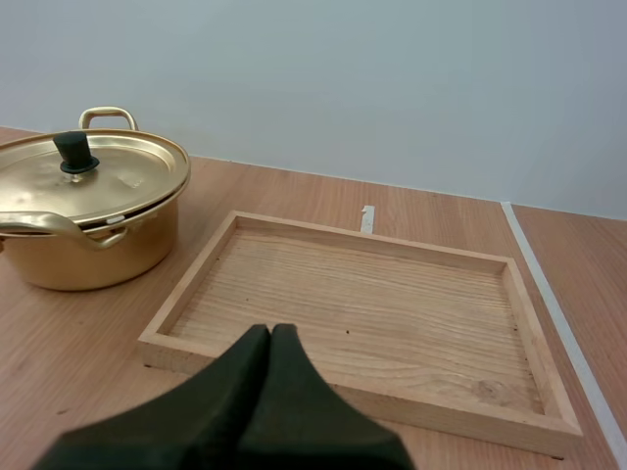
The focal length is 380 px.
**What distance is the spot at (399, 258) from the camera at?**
345 millimetres

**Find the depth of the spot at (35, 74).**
481 millimetres

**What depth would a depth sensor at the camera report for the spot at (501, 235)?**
404 millimetres

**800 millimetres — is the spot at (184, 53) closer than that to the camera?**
Yes

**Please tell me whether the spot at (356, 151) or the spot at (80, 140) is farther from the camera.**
The spot at (356, 151)

